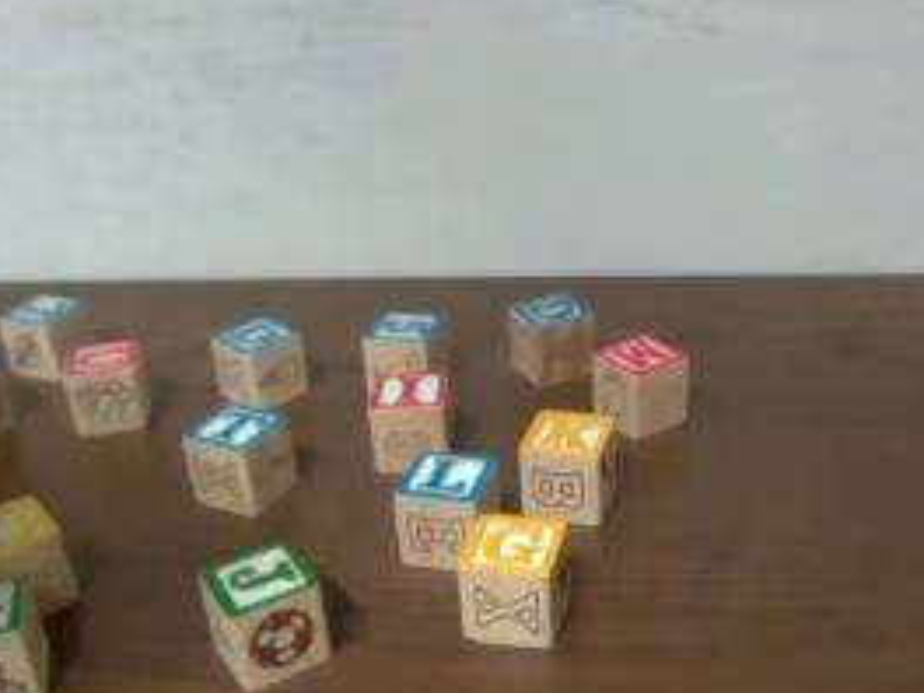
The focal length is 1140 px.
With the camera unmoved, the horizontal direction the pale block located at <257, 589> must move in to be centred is right.
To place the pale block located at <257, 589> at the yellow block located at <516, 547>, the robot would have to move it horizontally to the right in the image.
